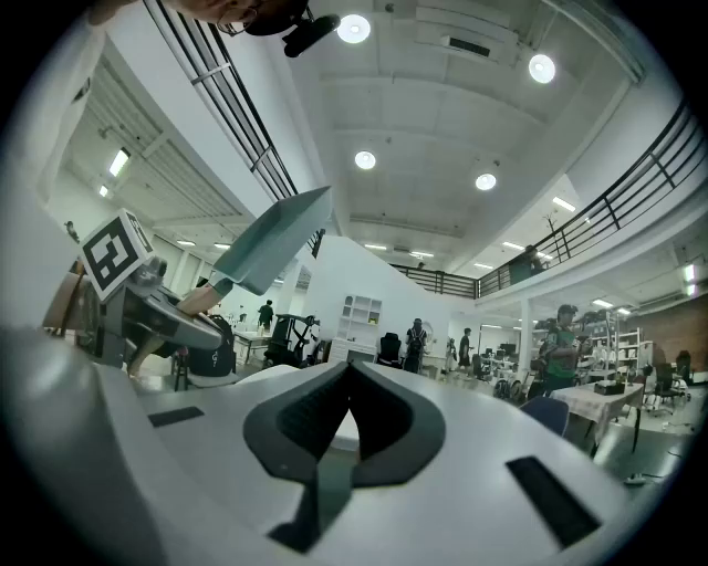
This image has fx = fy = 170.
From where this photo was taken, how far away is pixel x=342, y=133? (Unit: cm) 374.0 centimeters
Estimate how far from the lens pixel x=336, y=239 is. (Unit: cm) 486.5 centimeters
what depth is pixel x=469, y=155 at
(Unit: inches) 130.2 inches
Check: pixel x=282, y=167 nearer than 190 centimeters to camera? no
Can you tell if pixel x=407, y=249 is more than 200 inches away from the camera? yes
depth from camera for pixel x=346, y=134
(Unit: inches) 147.7 inches
